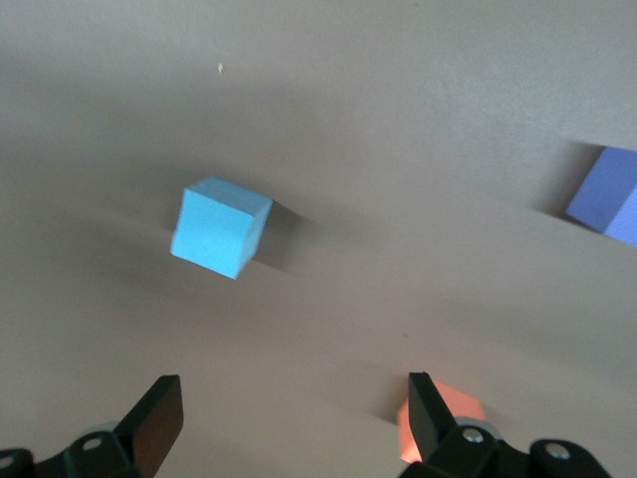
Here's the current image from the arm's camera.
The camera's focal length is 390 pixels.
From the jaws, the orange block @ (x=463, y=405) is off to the right as seen in the photo.
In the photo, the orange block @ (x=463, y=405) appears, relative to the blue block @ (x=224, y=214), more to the right.
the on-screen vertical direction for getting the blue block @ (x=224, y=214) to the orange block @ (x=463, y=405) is down
